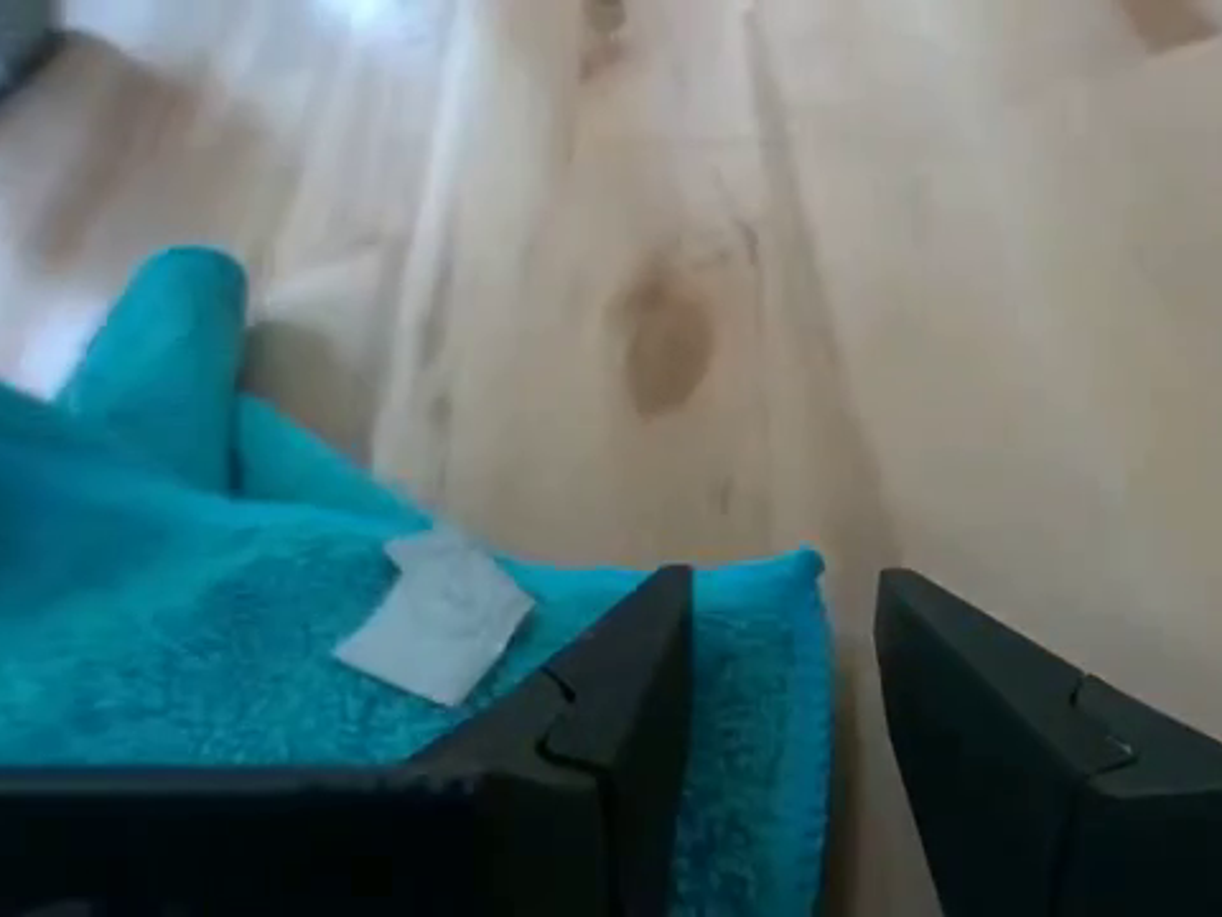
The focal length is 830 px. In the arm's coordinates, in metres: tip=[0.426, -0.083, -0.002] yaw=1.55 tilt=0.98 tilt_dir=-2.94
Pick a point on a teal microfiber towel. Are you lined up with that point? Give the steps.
Teal microfiber towel: at (148, 569)
Spot straight below the gripper: (802, 612)
Offset right in the picture ~ -0.106 m
Offset up in the picture ~ 0.017 m
Picture right, in the arm's axes = (cos(yaw), sin(yaw)) = (cos(1.55), sin(1.55)) = (0.021, 1.000)
Picture up, in the arm's axes = (-sin(yaw), cos(yaw)) = (-1.000, 0.021)
Move = offset right * picture right + offset up * picture up = -0.106 * (0.021, 1.000) + 0.017 * (-1.000, 0.021) = (-0.019, -0.106) m
Target = tip + move = (0.426, -0.083) + (-0.019, -0.106) = (0.407, -0.189) m
Distance to move = sqrt((-0.019)**2 + (-0.106)**2) = 0.108 m
Lined up (within 0.02 m)? 0.108 >= 0.02, so no
